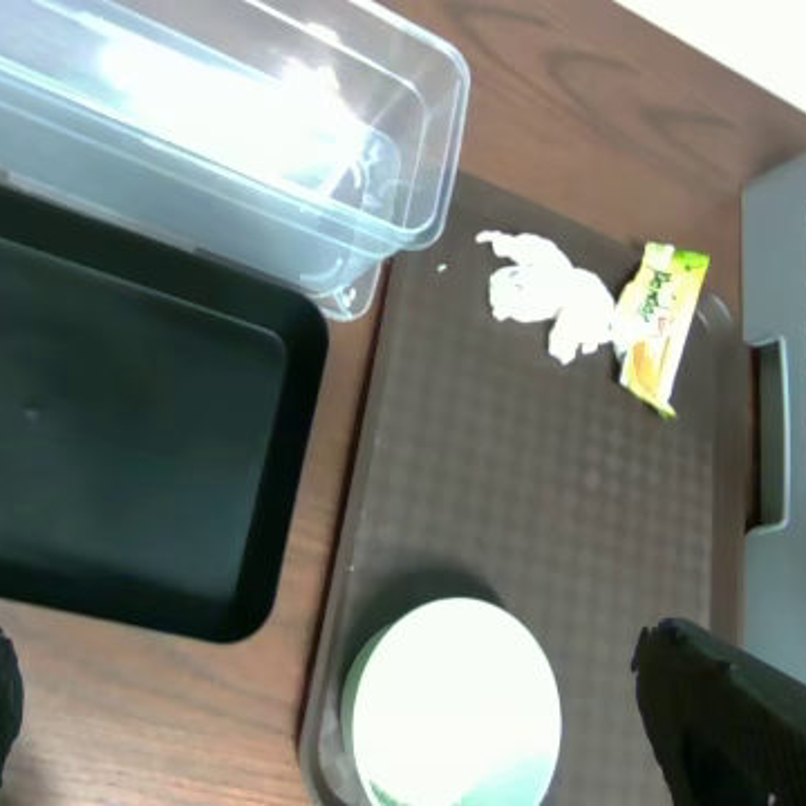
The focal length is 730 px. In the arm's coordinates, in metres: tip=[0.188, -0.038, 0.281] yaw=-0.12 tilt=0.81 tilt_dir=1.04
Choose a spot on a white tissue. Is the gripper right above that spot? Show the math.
White tissue: pixel (545, 289)
Spot straight below the gripper: (89, 616)
Offset right in the image ≈ 0.277 m
Offset up in the image ≈ 0.216 m
Image right, in the arm's axes = (cos(yaw), sin(yaw)) = (cos(-0.12), sin(-0.12)) = (0.993, -0.120)
Image up, in the arm's axes = (-sin(yaw), cos(yaw)) = (0.120, 0.993)
Move = offset right * image right + offset up * image up = 0.277 * (0.993, -0.120) + 0.216 * (0.120, 0.993) = (0.301, 0.181) m
Target = tip + move = (0.188, -0.038) + (0.301, 0.181) = (0.489, 0.143) m
Length of the move = sqrt(0.301^2 + 0.181^2) = 0.351 m
Lined up (within 0.02 m)? 0.351 >= 0.02, so no
